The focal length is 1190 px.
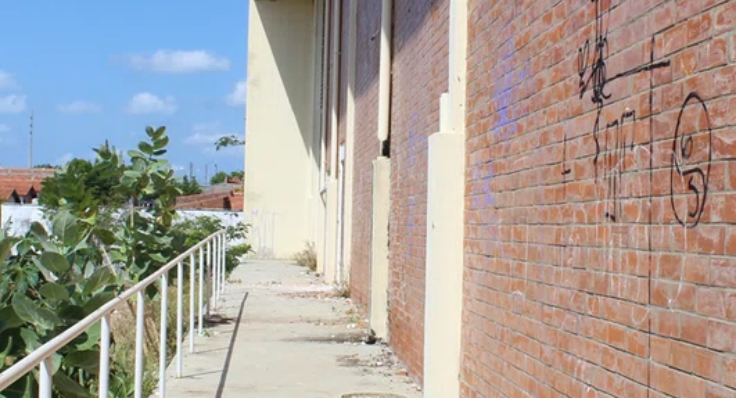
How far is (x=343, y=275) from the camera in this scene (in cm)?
1980

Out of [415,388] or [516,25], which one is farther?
[415,388]

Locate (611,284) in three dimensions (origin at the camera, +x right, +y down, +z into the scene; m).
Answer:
(0.86, 0.30, 4.18)

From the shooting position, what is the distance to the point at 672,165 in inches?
141

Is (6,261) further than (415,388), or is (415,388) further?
(415,388)

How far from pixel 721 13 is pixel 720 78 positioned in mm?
176

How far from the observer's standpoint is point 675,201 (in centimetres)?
356

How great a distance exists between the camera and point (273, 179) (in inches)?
1322

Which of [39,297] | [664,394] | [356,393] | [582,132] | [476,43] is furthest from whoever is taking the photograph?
[356,393]

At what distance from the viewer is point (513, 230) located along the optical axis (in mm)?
5923

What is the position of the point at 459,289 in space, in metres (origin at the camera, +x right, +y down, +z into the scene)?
(0.57, 0.56, 7.41)

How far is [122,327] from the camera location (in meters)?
11.6

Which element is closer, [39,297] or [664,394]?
[664,394]

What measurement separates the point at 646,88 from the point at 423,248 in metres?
5.49

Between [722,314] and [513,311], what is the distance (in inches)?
107

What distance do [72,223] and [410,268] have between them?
15.2 feet

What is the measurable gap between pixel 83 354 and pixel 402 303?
5.62 metres

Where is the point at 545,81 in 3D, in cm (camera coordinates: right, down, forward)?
(79, -52, 530)

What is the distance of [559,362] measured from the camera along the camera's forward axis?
4.89 metres

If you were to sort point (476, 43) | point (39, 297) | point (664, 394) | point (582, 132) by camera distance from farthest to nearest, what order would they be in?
point (476, 43) → point (39, 297) → point (582, 132) → point (664, 394)

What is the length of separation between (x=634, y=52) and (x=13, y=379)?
7.42 ft

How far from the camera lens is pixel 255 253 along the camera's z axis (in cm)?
3404

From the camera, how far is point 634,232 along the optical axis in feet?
13.0
